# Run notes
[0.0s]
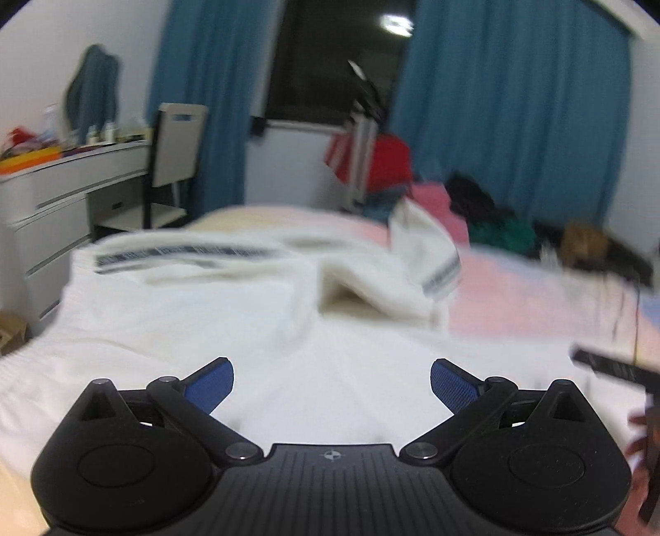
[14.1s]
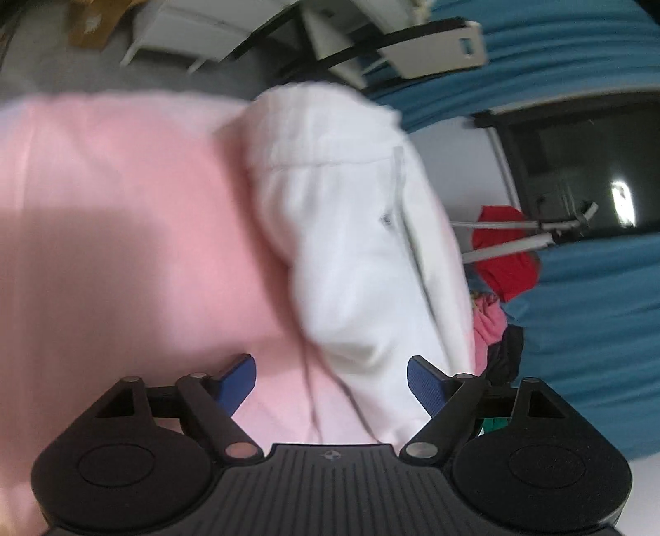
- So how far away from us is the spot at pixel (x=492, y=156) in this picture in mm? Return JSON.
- {"answer_mm": 1373}
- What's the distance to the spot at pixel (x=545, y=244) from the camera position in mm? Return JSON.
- {"answer_mm": 935}
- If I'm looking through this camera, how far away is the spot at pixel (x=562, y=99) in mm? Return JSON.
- {"answer_mm": 1093}
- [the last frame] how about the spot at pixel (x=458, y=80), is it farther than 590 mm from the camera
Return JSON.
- {"answer": true}
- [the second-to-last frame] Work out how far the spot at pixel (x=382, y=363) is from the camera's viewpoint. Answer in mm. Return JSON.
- {"answer_mm": 318}
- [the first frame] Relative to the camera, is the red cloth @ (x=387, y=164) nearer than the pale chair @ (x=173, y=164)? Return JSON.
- {"answer": false}
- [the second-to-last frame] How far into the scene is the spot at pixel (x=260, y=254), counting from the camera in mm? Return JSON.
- {"answer_mm": 410}
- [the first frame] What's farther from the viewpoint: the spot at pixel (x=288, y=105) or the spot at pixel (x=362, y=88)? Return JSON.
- {"answer": "spot at pixel (x=288, y=105)"}
